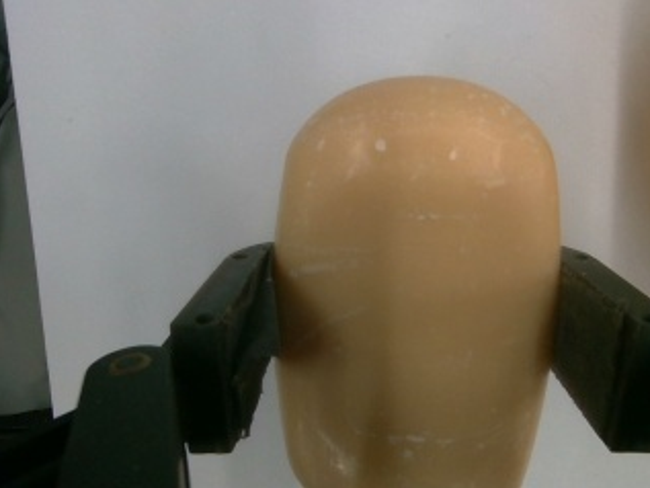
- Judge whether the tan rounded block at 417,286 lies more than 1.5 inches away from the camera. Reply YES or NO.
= YES.
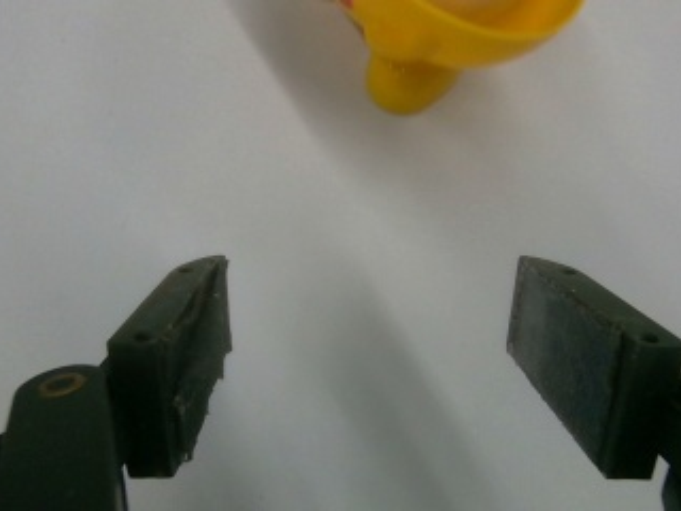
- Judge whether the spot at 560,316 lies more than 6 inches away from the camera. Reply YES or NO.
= NO.
